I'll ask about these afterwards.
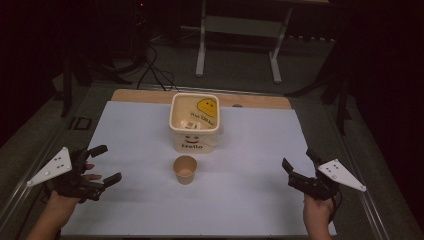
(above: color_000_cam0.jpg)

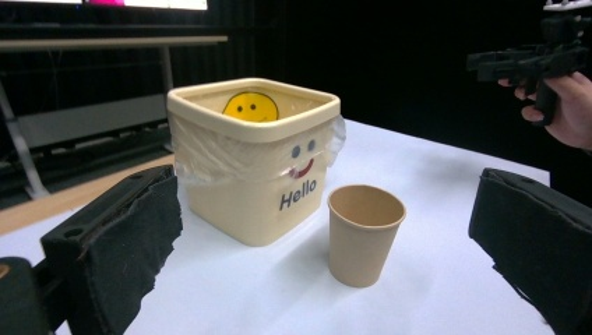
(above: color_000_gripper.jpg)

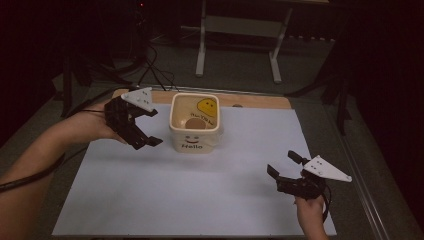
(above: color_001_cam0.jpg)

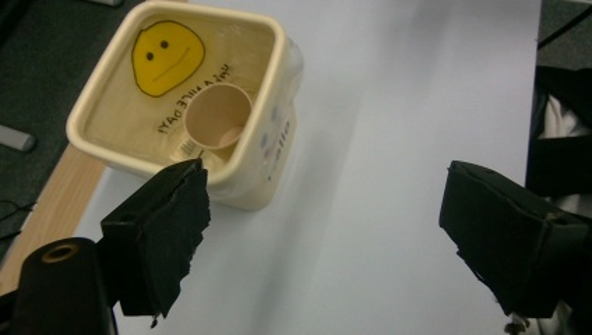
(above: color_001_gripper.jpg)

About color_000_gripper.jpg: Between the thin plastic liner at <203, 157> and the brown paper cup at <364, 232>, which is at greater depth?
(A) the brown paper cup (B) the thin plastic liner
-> (B)
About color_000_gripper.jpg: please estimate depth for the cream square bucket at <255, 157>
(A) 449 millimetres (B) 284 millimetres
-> (B)
